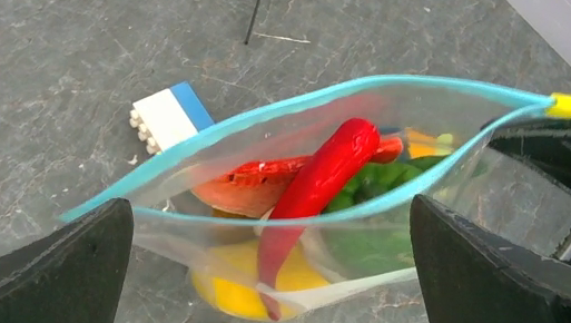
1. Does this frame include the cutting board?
No
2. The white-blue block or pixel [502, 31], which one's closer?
white-blue block
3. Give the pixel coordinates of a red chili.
[324, 173]
